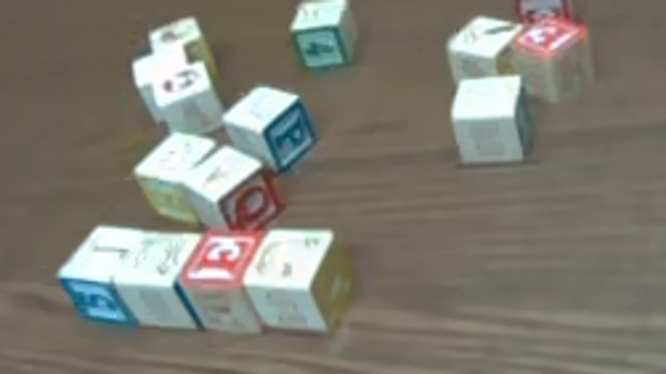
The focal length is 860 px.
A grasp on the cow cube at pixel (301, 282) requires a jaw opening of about 44 mm.
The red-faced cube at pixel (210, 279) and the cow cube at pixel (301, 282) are 40 mm apart.
